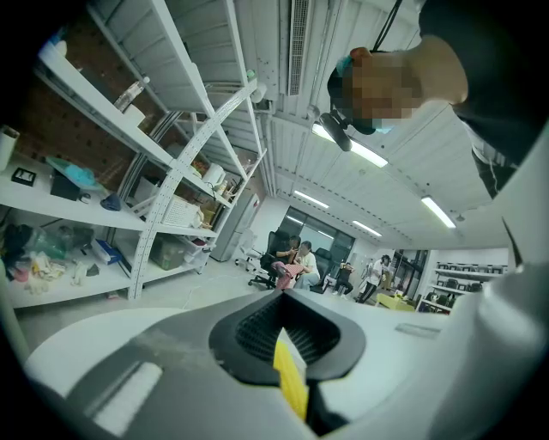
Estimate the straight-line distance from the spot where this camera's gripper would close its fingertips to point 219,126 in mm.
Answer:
1076

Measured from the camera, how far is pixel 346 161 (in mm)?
2207

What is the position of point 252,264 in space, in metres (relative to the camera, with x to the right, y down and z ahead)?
(-0.549, 0.898, 2.724)

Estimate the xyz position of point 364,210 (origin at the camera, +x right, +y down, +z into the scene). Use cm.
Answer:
(261.7, -36.9, 350.1)

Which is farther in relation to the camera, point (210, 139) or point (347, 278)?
point (347, 278)

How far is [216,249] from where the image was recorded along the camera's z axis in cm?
218.1

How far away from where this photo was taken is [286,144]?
8.452 ft

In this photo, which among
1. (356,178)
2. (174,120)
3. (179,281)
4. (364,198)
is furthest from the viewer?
(364,198)

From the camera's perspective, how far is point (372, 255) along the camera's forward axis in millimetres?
4646

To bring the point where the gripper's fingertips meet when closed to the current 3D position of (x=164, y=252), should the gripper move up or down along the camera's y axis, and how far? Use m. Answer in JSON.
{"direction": "down", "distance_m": 0.185}

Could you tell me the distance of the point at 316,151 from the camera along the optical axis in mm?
2392

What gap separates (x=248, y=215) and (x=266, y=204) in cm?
252.0

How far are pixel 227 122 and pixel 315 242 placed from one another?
14.596 ft

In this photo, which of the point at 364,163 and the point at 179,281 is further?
the point at 364,163

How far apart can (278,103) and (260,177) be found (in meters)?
2.29

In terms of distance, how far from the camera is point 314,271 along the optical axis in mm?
2037

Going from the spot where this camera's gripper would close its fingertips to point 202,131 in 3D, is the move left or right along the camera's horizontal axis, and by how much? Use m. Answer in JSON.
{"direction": "left", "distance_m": 0.483}

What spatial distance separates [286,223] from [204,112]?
438.4 cm

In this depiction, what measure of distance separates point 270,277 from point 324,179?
267.2 centimetres

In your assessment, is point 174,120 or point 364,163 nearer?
point 174,120

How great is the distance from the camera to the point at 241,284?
5.830ft

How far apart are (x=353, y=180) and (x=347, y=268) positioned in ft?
10.19

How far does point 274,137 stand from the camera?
2.51 meters

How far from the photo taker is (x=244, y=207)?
2.30m

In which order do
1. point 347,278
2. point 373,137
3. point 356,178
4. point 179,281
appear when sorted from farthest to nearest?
point 347,278 > point 356,178 > point 373,137 > point 179,281

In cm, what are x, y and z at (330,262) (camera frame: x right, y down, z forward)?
(101.1, 75.5, 232.3)

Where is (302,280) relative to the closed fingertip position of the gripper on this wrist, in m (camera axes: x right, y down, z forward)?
(0.346, 0.776, 1.652)
